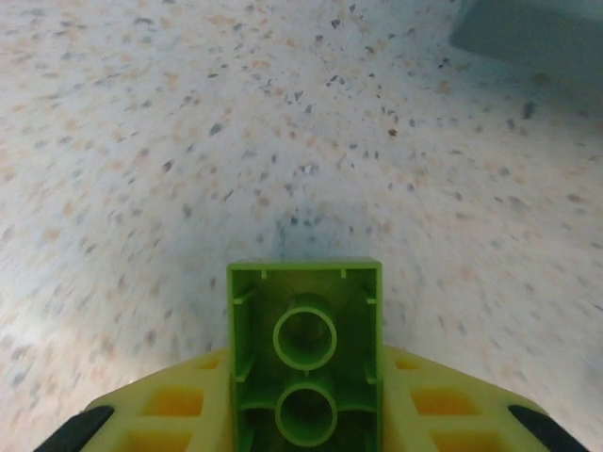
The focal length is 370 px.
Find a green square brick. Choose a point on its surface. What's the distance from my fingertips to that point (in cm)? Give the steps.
Where the fingertips would meet: at (308, 366), depth: about 9.3 cm
Green square brick: at (306, 338), depth: about 7.9 cm
Forward = object depth - fingertip depth = 7.9 - 9.3 = -1.4 cm
Right of the fingertips: about -0.1 cm
Down from the fingertips: about -1.1 cm
Total distance = sqrt(forward^2 + right^2 + down^2) = sqrt((-1.4)^2 + (-0.1)^2 + (-1.1)^2) = 1.8 cm
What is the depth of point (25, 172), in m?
0.116
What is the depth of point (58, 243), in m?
0.115
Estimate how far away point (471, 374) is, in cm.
10.9
